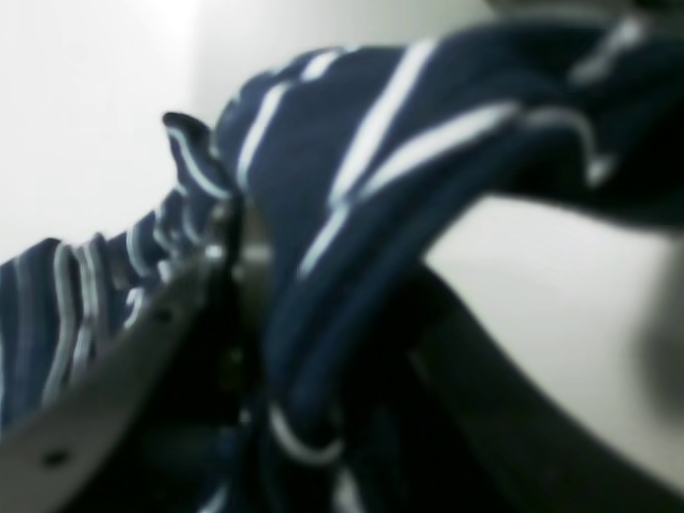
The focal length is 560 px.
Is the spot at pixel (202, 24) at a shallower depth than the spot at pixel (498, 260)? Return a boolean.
false
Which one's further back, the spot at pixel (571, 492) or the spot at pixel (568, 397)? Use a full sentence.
Seen from the camera, of the spot at pixel (571, 492) and the spot at pixel (568, 397) the further one is the spot at pixel (568, 397).
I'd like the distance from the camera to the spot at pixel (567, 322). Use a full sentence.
The spot at pixel (567, 322) has a depth from the camera of 23.8cm.
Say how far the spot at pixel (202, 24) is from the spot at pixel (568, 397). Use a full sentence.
The spot at pixel (568, 397) lies at a distance from the spot at pixel (202, 24) of about 30.1cm.
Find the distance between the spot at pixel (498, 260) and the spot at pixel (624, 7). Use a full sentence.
The estimated distance from the spot at pixel (624, 7) to the spot at pixel (498, 260) is 13.2cm.
